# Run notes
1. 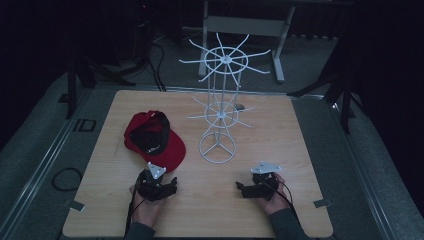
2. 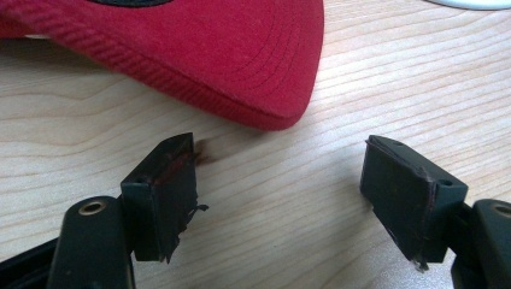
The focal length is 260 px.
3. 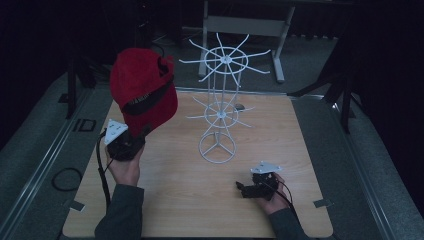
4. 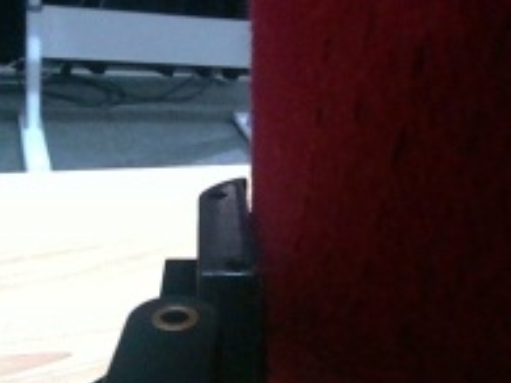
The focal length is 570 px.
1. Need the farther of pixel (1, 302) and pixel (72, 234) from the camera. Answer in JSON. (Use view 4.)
{"estimate": "pixel (72, 234)"}
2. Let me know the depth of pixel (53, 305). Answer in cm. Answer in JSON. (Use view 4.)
{"estimate_cm": 33.3}
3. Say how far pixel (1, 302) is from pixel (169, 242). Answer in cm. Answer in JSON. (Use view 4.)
{"estimate_cm": 12.6}
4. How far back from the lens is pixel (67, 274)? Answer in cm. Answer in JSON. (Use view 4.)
{"estimate_cm": 35.9}
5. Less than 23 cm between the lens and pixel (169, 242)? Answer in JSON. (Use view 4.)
{"estimate": false}
